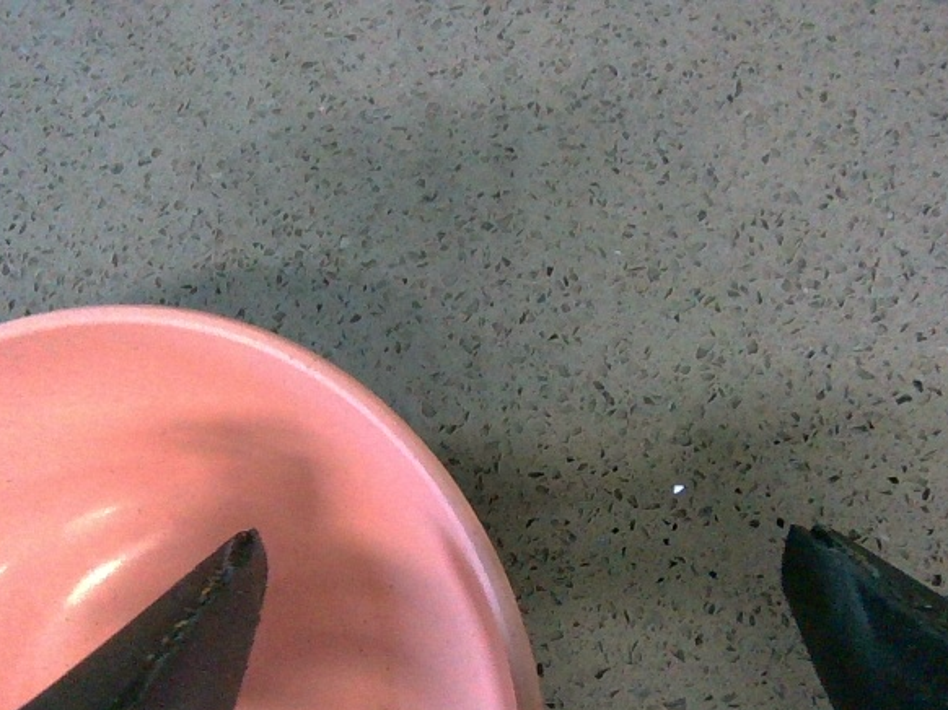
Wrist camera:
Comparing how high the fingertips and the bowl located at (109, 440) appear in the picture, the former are lower.
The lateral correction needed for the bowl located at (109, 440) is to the left.
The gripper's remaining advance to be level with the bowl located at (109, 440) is 3.1 cm.
